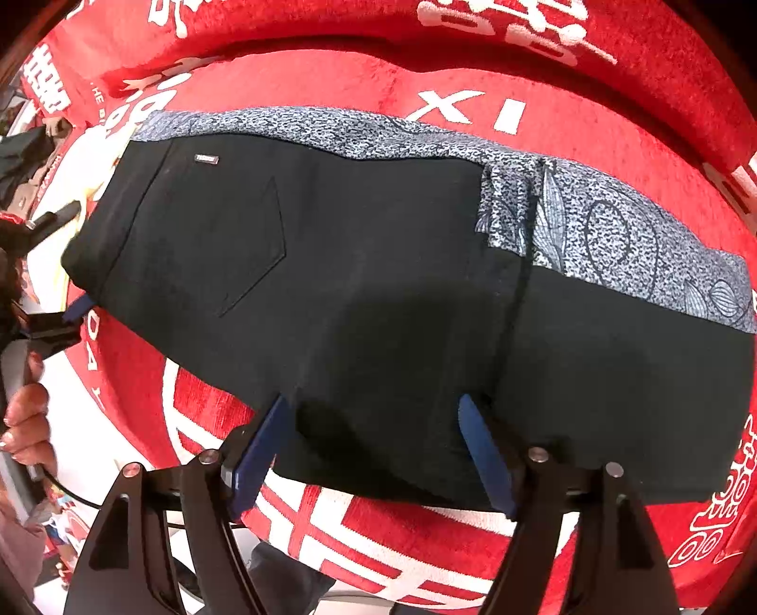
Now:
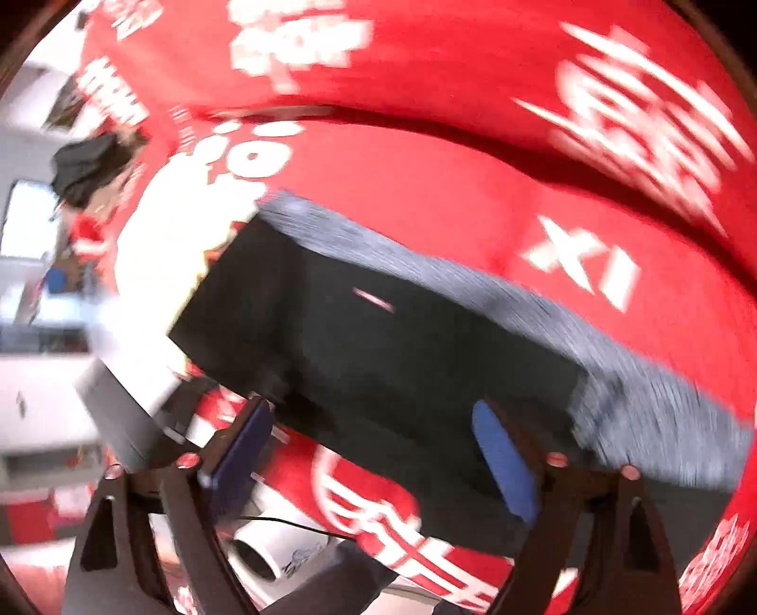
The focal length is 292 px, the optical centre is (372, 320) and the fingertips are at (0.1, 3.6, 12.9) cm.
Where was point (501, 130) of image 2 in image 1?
[364, 16]
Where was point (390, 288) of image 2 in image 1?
[215, 144]
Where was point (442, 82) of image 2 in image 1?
out of view
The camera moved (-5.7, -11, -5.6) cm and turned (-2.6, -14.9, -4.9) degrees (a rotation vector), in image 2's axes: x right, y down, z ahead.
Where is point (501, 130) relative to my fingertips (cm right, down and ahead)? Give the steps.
In image 1: (364, 16)
Lens distortion: too large to triangulate
Depth by eye ≈ 18.3 cm
Right of the camera ≈ 10.5 cm
Down from the camera ≈ -15.5 cm
Offset = (right, down, depth) − fingertips = (10.5, -15.5, 18.3) − (0.1, 3.6, 12.9) = (10.4, -19.1, 5.4) cm
If I closed now, would that point be between the fingertips? no
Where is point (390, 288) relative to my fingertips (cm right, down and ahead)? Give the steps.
In image 1: (215, 144)
Lens distortion: too large to triangulate
Depth by eye ≈ 22.0 cm
Right of the camera = (x − centre x) × depth ÷ focal length = (390 − 372) × 22.0 ÷ 292 = 1.4 cm
Down from the camera = (y − centre y) × depth ÷ focal length = (288 − 320) × 22.0 ÷ 292 = -2.4 cm
Offset = (right, down, depth) − fingertips = (1.4, -2.4, 22.0) − (0.1, 3.6, 12.9) = (1.3, -6.0, 9.1) cm
If I closed now, would that point be between the fingertips? no
